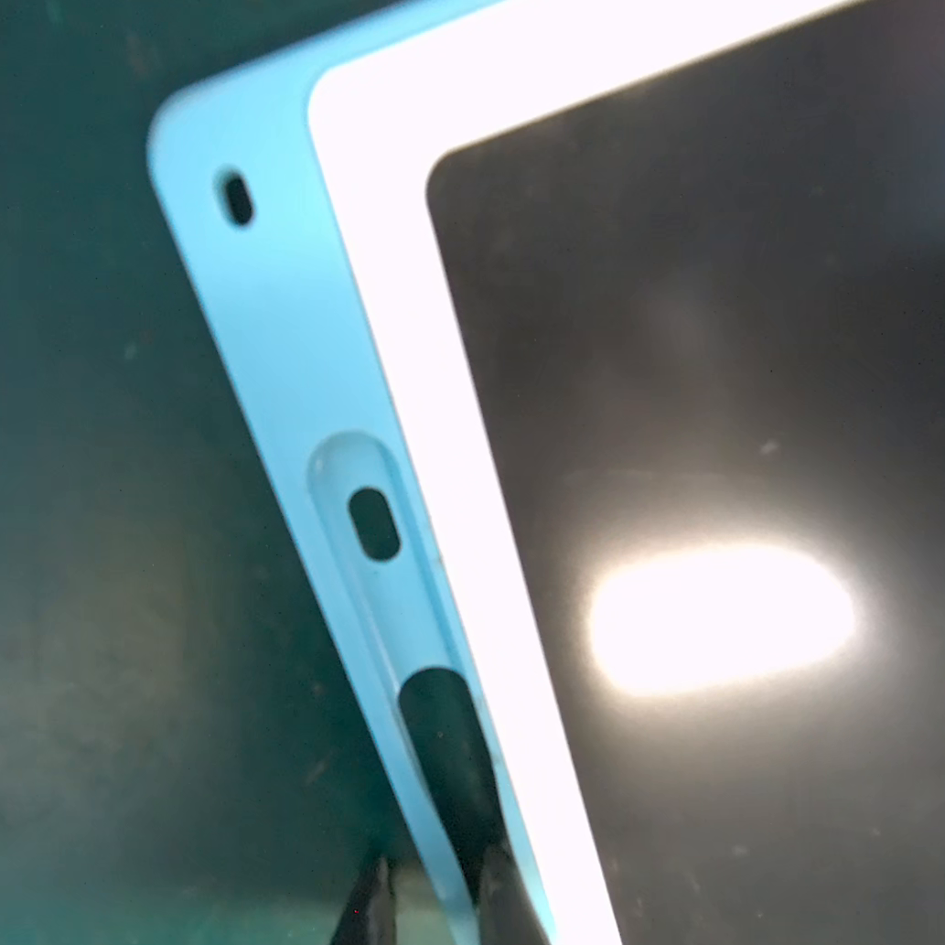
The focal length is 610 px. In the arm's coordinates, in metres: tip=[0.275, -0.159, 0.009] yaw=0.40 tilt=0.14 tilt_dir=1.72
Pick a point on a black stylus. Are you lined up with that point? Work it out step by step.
Black stylus: at (436, 718)
Going straight down, the gripper lands at: (437, 852)
Error right in the picture ≈ -0.001 m
Error up in the picture ≈ 0.026 m
Picture right, in the arm's axes = (cos(yaw), sin(yaw)) = (cos(0.40), sin(0.40)) = (0.921, 0.389)
Picture up, in the arm's axes = (-sin(yaw), cos(yaw)) = (-0.389, 0.921)
Move = error right · picture right + error up · picture up = -0.001 · (0.921, 0.389) + 0.026 · (-0.389, 0.921) = (-0.011, 0.024) m
New position = tip + move = (0.275, -0.159) + (-0.011, 0.024) = (0.264, -0.135) m
Distance to move = √((-0.011)² + 0.024²) = 0.026 m
Lined up (within 0.02 m)? 0.026 ≥ 0.02, so no
